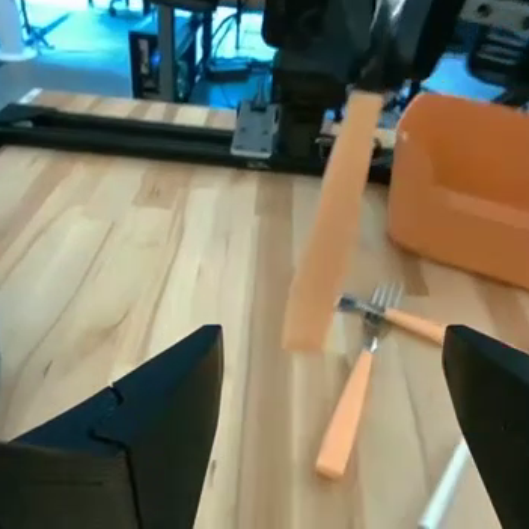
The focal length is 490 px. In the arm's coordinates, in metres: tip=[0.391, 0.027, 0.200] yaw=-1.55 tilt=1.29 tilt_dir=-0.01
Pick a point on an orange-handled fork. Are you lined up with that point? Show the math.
Orange-handled fork: at (347, 416)
Where the gripper would land, going straight down: below the picture
Error right in the picture: about 0.051 m
Error up in the picture: about 0.130 m
Picture right, in the arm's axes = (cos(yaw), sin(yaw)) = (cos(-1.55), sin(-1.55)) = (0.021, -1.000)
Picture up, in the arm's axes = (-sin(yaw), cos(yaw)) = (1.000, 0.021)
Move = error right * picture right + error up * picture up = 0.051 * (0.021, -1.000) + 0.130 * (1.000, 0.021) = (0.131, -0.048) m
Target = tip + move = (0.391, 0.027) + (0.131, -0.048) = (0.522, -0.021) m
Distance to move = sqrt(0.131^2 + (-0.048)^2) = 0.140 m
Lined up (within 0.02 m)? 0.140 >= 0.02, so no
